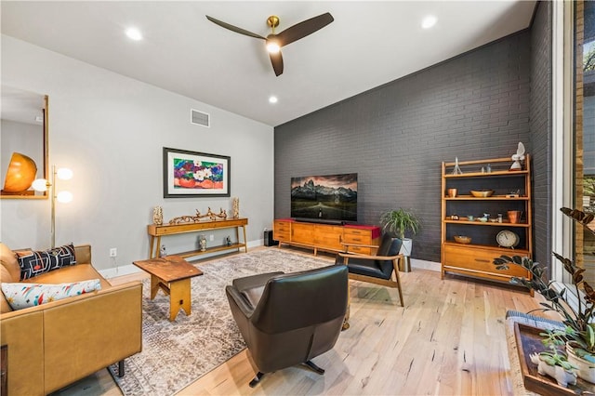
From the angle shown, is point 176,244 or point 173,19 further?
point 176,244

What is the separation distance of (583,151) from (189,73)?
4.79 meters

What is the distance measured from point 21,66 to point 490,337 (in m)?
5.97

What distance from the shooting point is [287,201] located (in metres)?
6.05

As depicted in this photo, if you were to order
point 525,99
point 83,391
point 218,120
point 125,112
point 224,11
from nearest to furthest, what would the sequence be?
point 83,391, point 224,11, point 525,99, point 125,112, point 218,120

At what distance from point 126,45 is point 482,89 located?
5072 millimetres

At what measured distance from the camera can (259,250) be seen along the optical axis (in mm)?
5324

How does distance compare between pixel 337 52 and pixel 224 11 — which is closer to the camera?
pixel 224 11

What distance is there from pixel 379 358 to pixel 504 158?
321cm

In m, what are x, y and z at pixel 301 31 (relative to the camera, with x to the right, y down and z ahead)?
(0.05, -1.81, 2.51)

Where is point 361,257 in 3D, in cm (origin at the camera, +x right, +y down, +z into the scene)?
(78, 73, 282)

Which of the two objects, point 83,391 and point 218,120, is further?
point 218,120

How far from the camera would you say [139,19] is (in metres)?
2.63

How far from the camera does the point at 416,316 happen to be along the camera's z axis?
2.43 metres

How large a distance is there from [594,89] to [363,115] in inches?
126

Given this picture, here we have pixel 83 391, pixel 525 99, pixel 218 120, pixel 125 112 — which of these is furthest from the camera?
pixel 218 120

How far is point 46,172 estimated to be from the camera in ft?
10.1

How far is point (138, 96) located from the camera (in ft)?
12.8

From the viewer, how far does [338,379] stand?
1.60 m

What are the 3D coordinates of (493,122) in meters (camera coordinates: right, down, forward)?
(2.91, -1.13, 3.43)

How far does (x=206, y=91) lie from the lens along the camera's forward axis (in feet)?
14.0

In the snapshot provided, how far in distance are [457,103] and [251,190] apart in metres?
4.44

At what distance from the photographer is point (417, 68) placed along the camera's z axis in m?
3.96
